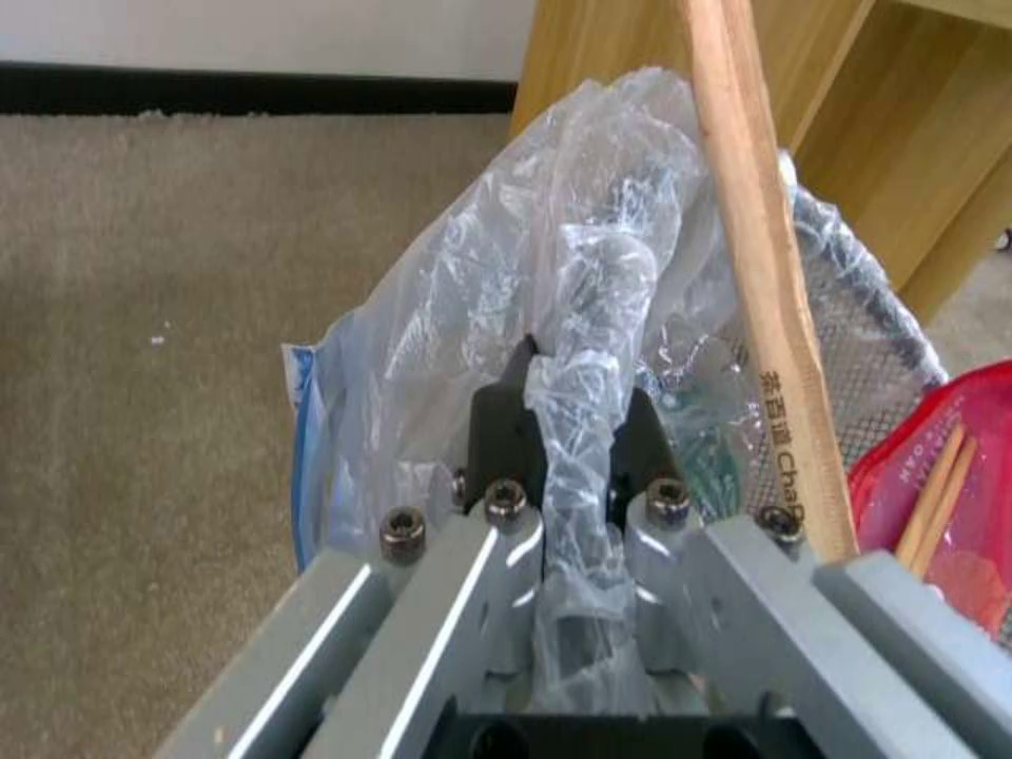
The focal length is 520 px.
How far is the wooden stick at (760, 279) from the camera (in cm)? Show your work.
Physical size ≈ 1.3 cm
Edges: (737, 284), (801, 271)
Size in the image = √((801 - 737)² + (284 - 271)²) = 65 px
Depth = focal length × physical size / size in the image = 520 × 1.3 / 65 = 10.4 cm
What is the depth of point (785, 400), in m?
0.105
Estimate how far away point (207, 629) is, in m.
0.391
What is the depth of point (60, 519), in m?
0.408
